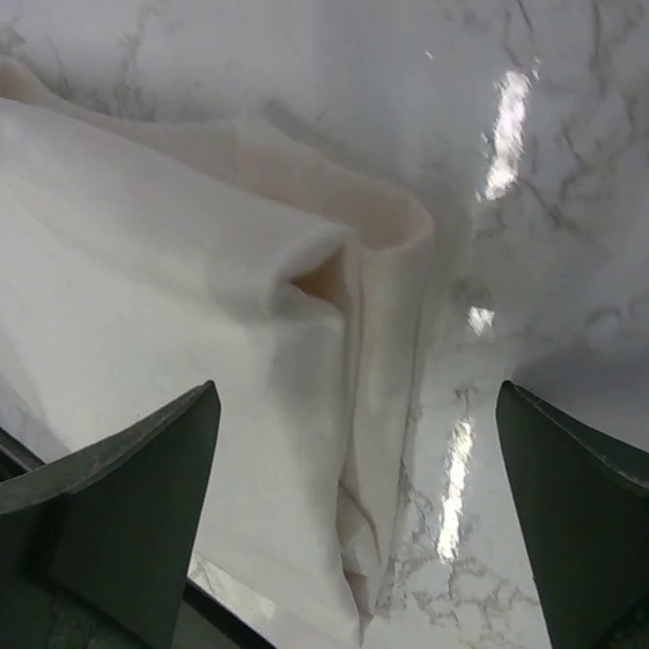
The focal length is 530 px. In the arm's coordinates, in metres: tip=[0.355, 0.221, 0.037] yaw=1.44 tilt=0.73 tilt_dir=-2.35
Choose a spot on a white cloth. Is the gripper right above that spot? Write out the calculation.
White cloth: at (93, 341)
Going straight down, the gripper lands at: (393, 370)
Error right in the image ≈ -0.133 m
Error up in the image ≈ -0.018 m (measured parallel to the ground, though from here the point appears above the landing spot)
Image right, in the arm's axes = (cos(yaw), sin(yaw)) = (cos(1.44), sin(1.44)) = (0.130, 0.991)
Image up, in the arm's axes = (-sin(yaw), cos(yaw)) = (-0.991, 0.130)
Move = error right * image right + error up * image up = -0.133 * (0.130, 0.991) + (-0.018) * (-0.991, 0.130) = (0.001, -0.134) m
New position = tip + move = (0.355, 0.221) + (0.001, -0.134) = (0.356, 0.087) m
Length of the move = sqrt(0.001^2 + (-0.134)^2) = 0.134 m
Lined up (within 0.02 m)? 0.134 >= 0.02, so no
